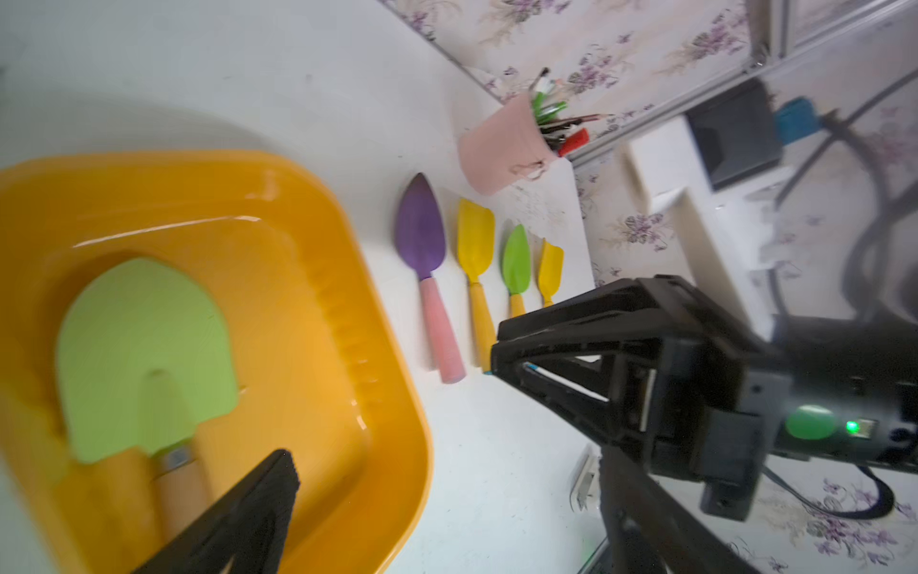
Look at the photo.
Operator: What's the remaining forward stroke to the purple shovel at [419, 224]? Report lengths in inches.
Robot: 11.2 in
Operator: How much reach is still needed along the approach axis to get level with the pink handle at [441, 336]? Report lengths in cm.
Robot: 20.5 cm
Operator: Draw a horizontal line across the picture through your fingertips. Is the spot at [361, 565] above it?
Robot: nope
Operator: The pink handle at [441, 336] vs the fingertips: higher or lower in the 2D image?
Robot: higher
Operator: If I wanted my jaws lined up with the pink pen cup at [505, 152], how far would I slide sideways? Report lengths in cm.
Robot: right: 6.6 cm
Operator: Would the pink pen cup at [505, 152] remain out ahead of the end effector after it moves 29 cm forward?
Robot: yep
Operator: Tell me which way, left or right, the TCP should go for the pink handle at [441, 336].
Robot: left
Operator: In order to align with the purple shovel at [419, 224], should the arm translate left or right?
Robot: left
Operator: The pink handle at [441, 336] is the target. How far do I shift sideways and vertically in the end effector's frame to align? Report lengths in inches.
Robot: left: 0.5 in, down: 4.1 in
